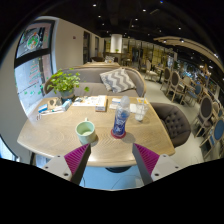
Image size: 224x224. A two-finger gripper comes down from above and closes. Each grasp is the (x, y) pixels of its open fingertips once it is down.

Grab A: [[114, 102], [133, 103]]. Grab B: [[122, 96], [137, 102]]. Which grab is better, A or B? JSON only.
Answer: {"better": "A", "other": "misses"}

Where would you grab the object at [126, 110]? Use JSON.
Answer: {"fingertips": [[115, 103], [133, 105]]}

